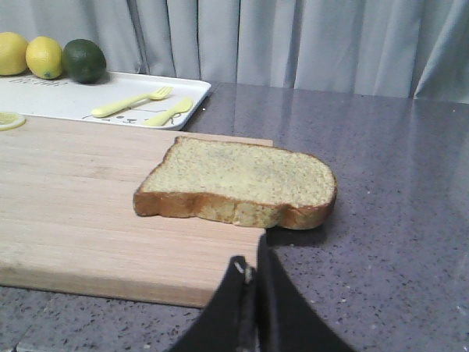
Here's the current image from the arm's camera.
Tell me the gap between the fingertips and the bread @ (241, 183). 17.0 centimeters.
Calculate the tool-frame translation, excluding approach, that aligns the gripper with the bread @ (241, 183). Left 0.9 centimeters, down 3.2 centimeters.
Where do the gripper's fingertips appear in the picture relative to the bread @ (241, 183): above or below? Below.
